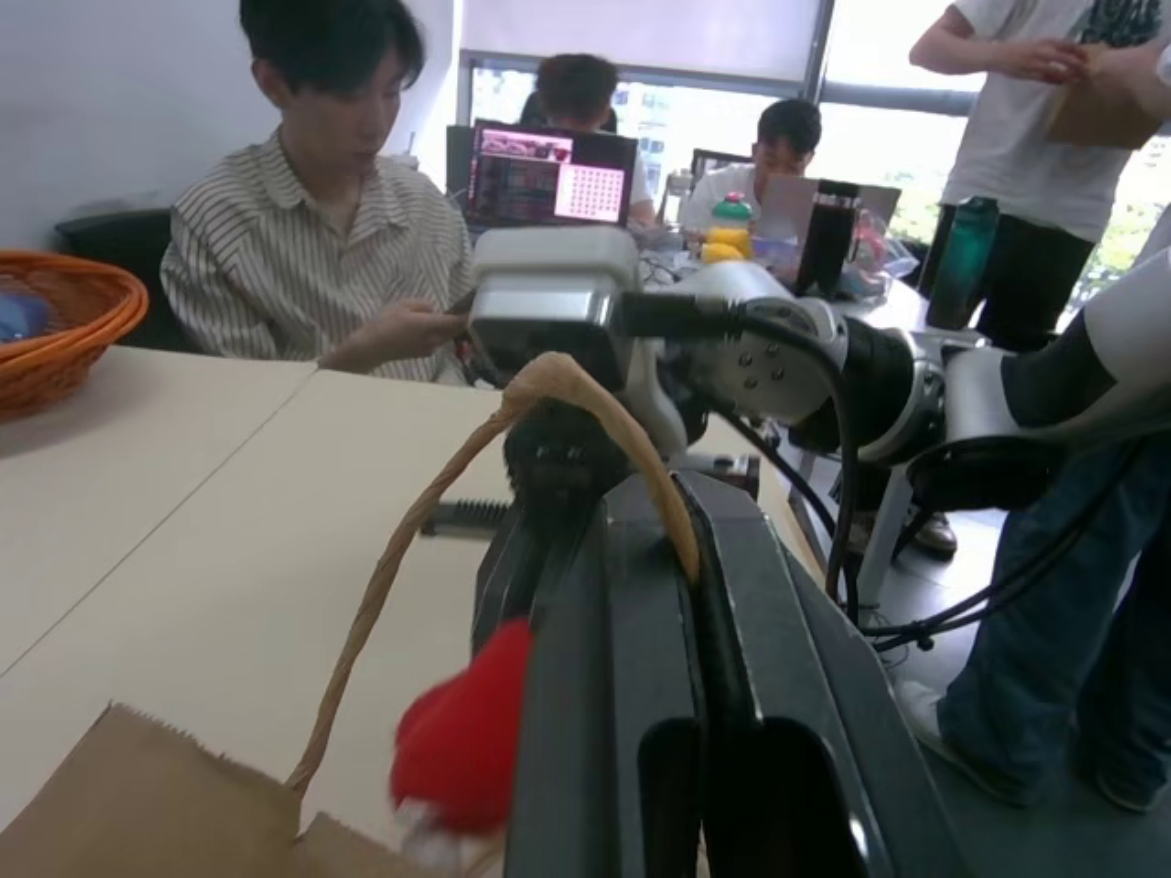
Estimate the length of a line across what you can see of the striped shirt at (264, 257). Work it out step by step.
True span ≈ 38.1 cm
Endpoints: (167, 295), (438, 191)
Apparent span = √((438 - 167)² + (295 - 191)²) = 290 px
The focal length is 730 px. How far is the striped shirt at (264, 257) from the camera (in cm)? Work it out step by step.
Depth = focal length × true span / apparent span = 730 × 38.1 / 290 = 95.9 cm
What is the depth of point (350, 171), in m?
0.914
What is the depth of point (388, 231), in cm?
97.4
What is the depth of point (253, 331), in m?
0.924
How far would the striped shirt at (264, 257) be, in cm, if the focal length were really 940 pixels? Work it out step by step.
Depth = focal length × true span / apparent span = 940 × 38.1 / 290 = 123.5 cm
